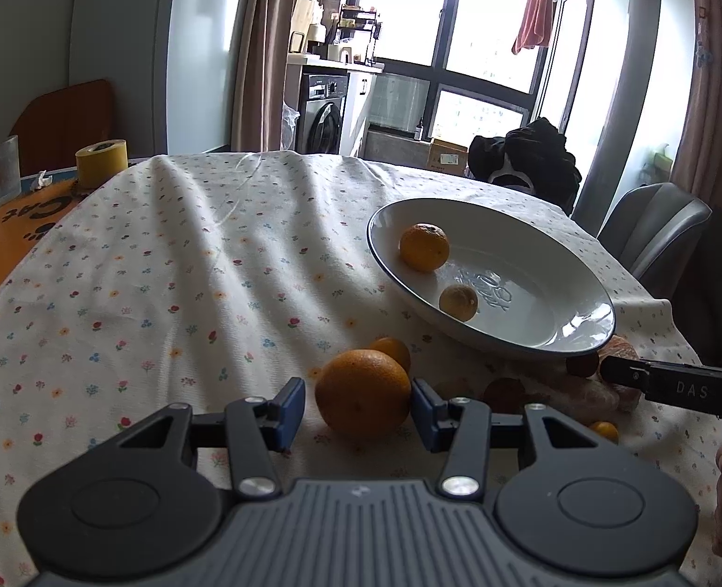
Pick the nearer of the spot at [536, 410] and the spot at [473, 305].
spot at [536, 410]
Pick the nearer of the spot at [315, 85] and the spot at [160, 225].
spot at [160, 225]
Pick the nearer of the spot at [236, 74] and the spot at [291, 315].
spot at [291, 315]
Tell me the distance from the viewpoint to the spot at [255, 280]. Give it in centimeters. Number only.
24.1
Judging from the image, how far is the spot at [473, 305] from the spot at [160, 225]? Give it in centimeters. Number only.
28.1
